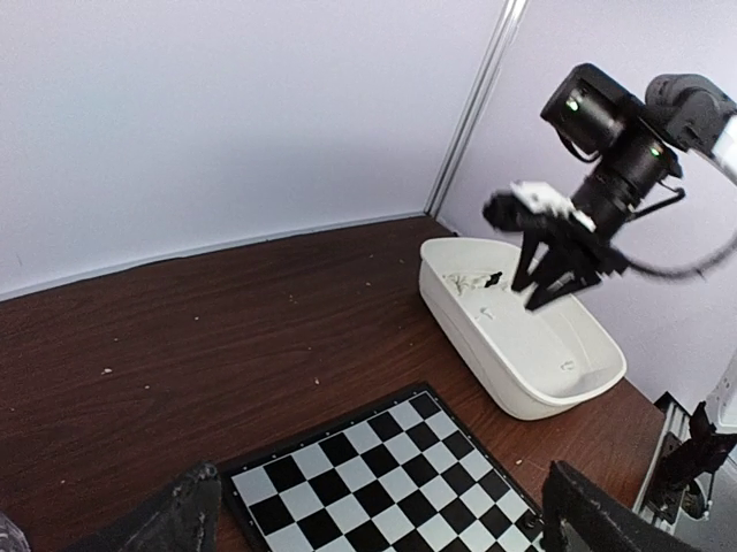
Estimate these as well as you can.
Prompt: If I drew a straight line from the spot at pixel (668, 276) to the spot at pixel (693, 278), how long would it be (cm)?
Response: 5.3 cm.

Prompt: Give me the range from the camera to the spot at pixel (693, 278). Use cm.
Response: 56.1 cm.

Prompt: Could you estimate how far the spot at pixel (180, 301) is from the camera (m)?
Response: 0.477 m.

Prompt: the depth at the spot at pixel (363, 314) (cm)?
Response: 57.1 cm.

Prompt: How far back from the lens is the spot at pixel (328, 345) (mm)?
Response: 503 mm.

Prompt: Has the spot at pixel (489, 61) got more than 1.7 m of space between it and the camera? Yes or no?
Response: No.

